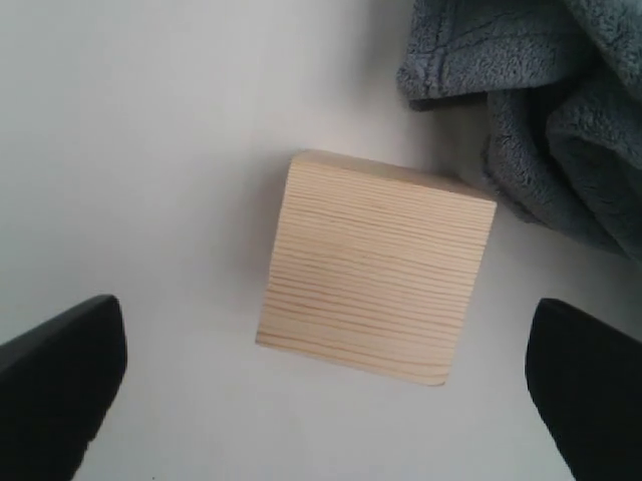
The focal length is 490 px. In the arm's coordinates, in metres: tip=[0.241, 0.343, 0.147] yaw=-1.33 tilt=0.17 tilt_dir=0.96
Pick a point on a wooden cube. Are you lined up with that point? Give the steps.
Wooden cube: at (376, 265)
Spot straight below the gripper: (341, 264)
Gap right in the image ≈ 0.014 m
Gap up in the image ≈ 0.001 m
Image right, in the arm's axes = (cos(yaw), sin(yaw)) = (cos(-1.33), sin(-1.33)) = (0.238, -0.971)
Image up, in the arm's axes = (-sin(yaw), cos(yaw)) = (0.971, 0.238)
Move = gap right · image right + gap up · image up = 0.014 · (0.238, -0.971) + 0.001 · (0.971, 0.238) = (0.004, -0.013) m
Goal = tip + move = (0.241, 0.343) + (0.004, -0.013) = (0.245, 0.330) m
Distance to move = √(0.004² + (-0.013)²) = 0.014 m
Lined up (within 0.02 m)? 0.014 < 0.02, so yes
